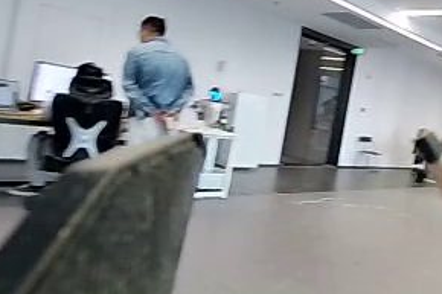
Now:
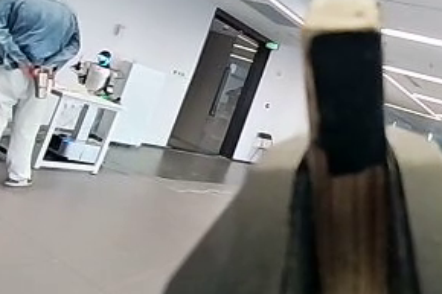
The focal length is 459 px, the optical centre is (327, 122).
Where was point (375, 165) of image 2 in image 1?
moved
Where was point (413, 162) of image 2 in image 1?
moved
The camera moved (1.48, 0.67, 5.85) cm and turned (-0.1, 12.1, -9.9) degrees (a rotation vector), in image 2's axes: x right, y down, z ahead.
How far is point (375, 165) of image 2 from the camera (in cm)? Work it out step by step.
In image 1: it moved, so can't triangulate
Depth by eye ≈ 7.7 cm
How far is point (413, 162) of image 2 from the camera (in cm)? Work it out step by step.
In image 1: it moved, so can't triangulate
Depth by eye ≈ 7.5 cm
